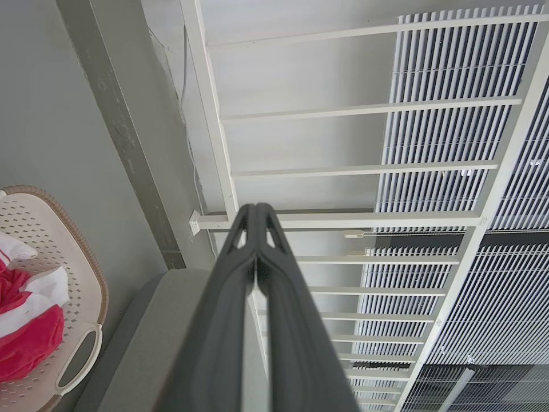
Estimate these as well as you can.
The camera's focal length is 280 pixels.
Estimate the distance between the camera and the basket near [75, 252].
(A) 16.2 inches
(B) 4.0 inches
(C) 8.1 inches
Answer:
A
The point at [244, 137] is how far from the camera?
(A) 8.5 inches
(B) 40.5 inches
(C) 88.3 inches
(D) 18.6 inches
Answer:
B
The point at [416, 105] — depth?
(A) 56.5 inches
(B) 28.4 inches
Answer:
B
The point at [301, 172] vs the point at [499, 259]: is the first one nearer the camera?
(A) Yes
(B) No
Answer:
A
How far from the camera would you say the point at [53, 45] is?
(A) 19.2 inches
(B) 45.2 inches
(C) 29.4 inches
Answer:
A
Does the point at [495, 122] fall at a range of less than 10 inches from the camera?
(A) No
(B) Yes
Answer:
A
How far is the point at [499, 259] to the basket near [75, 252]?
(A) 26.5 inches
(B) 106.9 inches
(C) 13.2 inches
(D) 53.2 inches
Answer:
D
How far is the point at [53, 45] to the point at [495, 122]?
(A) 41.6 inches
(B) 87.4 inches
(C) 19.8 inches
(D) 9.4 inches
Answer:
A
